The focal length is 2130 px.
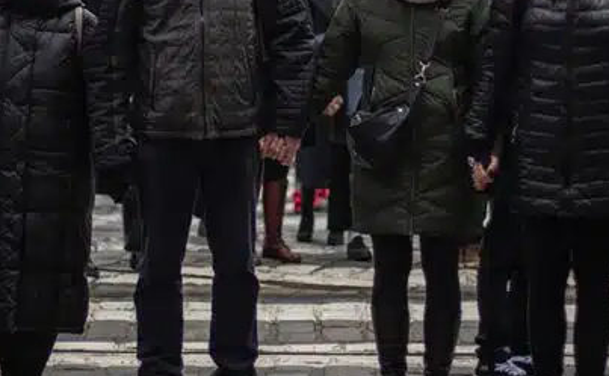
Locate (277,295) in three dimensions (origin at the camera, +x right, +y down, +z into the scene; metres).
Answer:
(-0.15, 0.58, 11.56)

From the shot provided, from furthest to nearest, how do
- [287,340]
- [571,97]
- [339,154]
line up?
[339,154], [287,340], [571,97]

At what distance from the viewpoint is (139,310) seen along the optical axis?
27.2ft

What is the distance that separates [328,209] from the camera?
528 inches

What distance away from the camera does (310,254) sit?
1327 centimetres

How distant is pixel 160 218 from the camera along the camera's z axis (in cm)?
814

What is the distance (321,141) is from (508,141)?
228 inches

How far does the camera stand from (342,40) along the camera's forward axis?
7996 millimetres

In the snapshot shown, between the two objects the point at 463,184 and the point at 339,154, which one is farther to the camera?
the point at 339,154

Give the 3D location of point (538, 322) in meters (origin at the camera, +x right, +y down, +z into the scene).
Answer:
(0.85, 0.49, 7.83)

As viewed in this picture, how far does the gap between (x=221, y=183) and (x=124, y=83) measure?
20.8 inches

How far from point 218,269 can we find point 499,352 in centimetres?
145

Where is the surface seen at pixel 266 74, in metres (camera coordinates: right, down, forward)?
(-0.14, -0.43, 8.11)

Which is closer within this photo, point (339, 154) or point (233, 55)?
point (233, 55)

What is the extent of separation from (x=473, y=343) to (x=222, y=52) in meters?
2.65

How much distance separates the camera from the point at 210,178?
26.7ft

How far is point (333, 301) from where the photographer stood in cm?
1133

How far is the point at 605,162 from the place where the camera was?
7.58 metres

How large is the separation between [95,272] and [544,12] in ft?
16.7

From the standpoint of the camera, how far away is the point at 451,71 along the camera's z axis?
789 cm

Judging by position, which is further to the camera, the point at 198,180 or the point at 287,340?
the point at 287,340

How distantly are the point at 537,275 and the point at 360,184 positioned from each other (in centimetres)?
73

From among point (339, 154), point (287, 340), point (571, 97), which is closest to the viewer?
point (571, 97)
